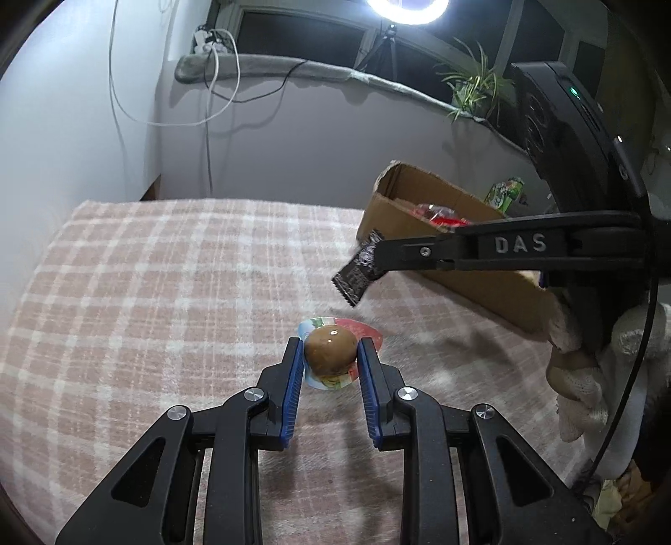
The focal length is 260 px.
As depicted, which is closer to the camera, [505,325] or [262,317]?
[262,317]

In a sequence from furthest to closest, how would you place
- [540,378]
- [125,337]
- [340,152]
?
1. [340,152]
2. [540,378]
3. [125,337]

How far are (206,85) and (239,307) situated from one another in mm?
580

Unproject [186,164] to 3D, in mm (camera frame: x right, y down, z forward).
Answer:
(-385, -306, 563)

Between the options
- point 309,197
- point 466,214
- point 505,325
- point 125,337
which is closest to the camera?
point 125,337

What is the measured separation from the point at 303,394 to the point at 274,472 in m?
0.054

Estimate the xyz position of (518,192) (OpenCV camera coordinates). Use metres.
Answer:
(0.699, -0.324, 0.735)

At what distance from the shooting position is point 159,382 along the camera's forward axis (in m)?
0.125

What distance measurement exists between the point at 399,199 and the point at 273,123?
0.402 m

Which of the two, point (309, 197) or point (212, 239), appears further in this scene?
point (309, 197)

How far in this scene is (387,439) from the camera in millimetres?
63

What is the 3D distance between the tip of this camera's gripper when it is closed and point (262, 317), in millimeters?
73

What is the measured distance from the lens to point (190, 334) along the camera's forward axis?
157 mm

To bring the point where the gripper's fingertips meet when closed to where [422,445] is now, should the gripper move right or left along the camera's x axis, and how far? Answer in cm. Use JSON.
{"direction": "right", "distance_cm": 2.4}

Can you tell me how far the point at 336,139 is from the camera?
0.612m

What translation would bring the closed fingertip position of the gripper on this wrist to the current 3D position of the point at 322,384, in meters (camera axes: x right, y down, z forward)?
(-0.004, 0.016, -0.014)

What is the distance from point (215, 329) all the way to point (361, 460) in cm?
12.8

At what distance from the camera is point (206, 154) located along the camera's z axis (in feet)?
1.836

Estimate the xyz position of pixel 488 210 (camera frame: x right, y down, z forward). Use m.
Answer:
(0.239, -0.104, 0.329)

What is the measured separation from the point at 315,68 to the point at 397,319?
0.592 metres

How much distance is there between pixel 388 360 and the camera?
7.19 inches

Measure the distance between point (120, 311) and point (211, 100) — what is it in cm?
56.4

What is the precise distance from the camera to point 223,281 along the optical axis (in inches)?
7.73

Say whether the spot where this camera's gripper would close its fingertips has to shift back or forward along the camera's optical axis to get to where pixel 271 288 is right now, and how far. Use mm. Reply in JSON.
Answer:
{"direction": "forward", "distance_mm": 74}

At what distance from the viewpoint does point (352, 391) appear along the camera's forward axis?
0.158 metres

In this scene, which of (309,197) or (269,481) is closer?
(269,481)

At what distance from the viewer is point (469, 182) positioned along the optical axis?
0.782m
